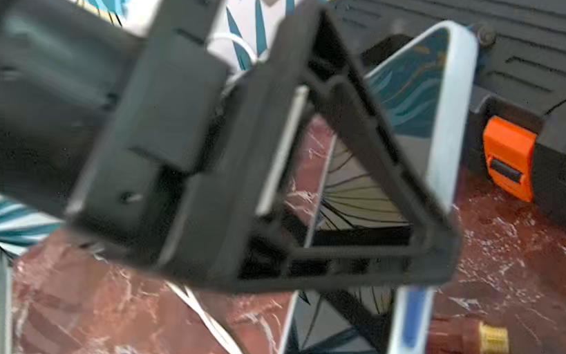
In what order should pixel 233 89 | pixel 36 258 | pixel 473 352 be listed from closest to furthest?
pixel 233 89 < pixel 473 352 < pixel 36 258

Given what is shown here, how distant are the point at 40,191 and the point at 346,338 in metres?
0.098

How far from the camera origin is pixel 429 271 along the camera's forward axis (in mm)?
131

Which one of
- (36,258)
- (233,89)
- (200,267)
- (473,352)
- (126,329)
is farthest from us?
(36,258)

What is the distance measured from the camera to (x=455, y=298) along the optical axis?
12.89 inches

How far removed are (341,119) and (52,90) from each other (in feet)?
0.233

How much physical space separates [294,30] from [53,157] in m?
0.064

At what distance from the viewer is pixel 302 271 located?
10.5 cm

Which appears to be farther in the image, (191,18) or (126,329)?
(126,329)

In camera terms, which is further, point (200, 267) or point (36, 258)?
point (36, 258)

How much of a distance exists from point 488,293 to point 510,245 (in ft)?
0.133

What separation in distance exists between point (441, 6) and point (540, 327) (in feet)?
0.892

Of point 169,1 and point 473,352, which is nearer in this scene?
point 169,1

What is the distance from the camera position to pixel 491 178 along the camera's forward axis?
371mm

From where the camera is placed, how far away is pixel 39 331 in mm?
456

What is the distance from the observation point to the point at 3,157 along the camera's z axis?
0.108 m

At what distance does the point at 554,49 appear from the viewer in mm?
348

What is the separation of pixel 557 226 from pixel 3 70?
349mm

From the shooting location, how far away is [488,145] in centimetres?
34.5

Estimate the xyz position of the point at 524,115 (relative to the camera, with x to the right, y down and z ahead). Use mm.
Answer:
(152, -35, 319)

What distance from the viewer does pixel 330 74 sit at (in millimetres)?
114

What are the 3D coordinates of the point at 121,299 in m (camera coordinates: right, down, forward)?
(-0.164, 0.114, 0.446)

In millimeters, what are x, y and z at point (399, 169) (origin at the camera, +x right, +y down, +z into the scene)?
(30, -1, 128)
